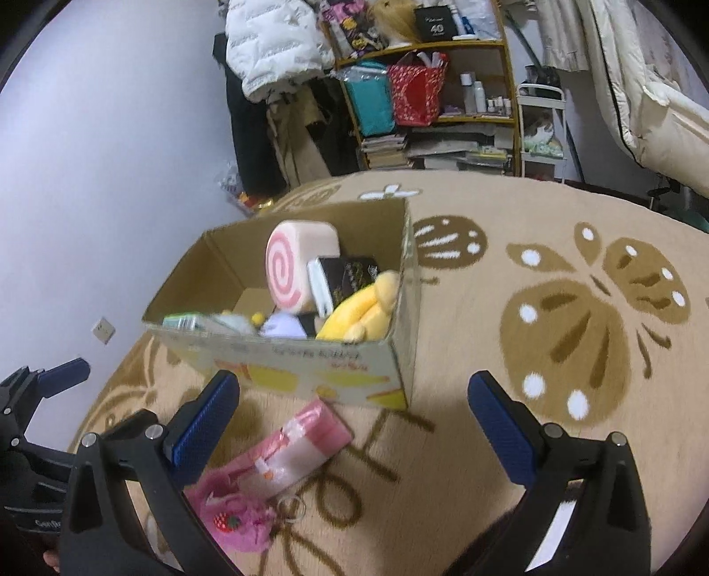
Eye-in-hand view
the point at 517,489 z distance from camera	0.136 metres
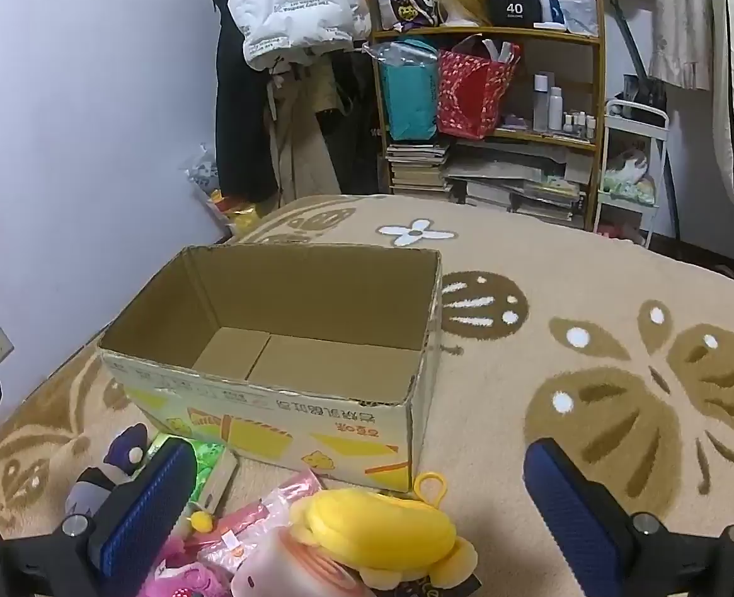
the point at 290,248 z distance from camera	0.326 metres
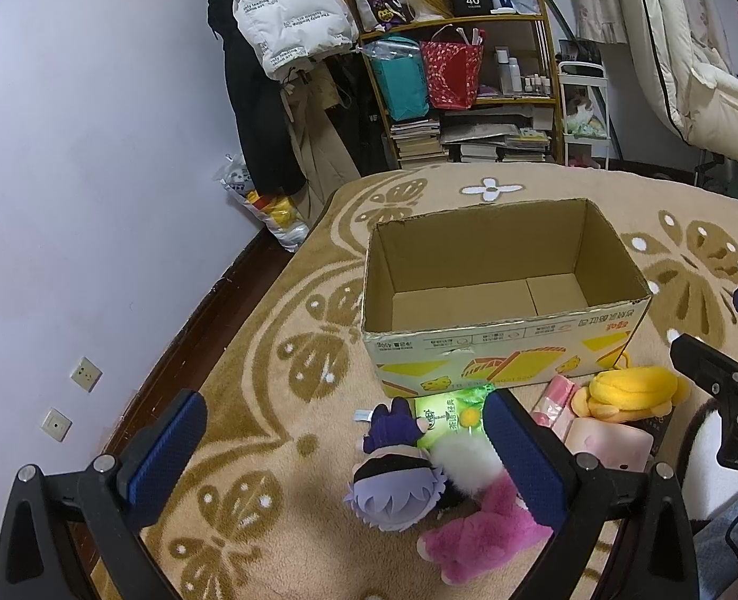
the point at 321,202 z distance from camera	1.300 metres
